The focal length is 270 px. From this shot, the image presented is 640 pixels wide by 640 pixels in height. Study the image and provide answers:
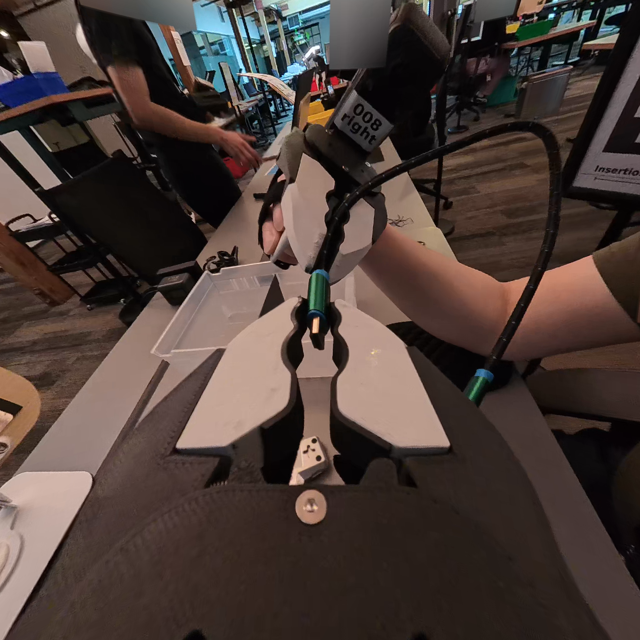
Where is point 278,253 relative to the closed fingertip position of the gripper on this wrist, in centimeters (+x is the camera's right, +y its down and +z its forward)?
(-2.8, -3.6, 3.8)

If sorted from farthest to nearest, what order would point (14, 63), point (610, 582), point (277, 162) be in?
1. point (14, 63)
2. point (610, 582)
3. point (277, 162)

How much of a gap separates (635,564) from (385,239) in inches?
17.44

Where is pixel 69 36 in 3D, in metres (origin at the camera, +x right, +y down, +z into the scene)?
(-4.338, -4.897, 4.644)

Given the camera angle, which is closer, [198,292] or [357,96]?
[357,96]

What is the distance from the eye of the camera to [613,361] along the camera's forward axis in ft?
3.392

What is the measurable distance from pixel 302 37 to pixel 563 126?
4.723 meters

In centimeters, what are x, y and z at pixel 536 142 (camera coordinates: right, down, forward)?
(214.0, -175.5, 265.0)

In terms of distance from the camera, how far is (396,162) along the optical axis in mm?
1153

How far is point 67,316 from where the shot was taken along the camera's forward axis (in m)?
2.275

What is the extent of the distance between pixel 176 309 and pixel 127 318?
1596 millimetres

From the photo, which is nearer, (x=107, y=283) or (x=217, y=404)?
(x=217, y=404)

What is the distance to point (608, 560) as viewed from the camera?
227mm

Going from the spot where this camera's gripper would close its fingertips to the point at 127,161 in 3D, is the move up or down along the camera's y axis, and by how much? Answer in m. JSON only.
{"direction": "up", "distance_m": 0.577}

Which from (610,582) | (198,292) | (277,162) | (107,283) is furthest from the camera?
(107,283)

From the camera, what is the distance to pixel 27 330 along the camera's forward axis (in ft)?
7.429

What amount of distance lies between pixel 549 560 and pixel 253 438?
0.061m

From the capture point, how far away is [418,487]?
0.056 meters

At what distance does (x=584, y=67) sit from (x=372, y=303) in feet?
20.088

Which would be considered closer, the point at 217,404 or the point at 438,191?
the point at 217,404

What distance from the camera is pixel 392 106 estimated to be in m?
0.191

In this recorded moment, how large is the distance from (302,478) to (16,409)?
1.105ft

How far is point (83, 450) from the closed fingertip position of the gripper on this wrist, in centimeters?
50.9

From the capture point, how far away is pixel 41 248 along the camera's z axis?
3.774 meters

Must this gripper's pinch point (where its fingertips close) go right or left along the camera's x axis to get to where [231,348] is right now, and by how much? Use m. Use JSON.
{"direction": "left", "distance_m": 0.031}

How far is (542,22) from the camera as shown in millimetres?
2777

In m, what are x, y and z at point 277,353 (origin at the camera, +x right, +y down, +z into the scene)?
(-0.014, 0.011, 0.092)
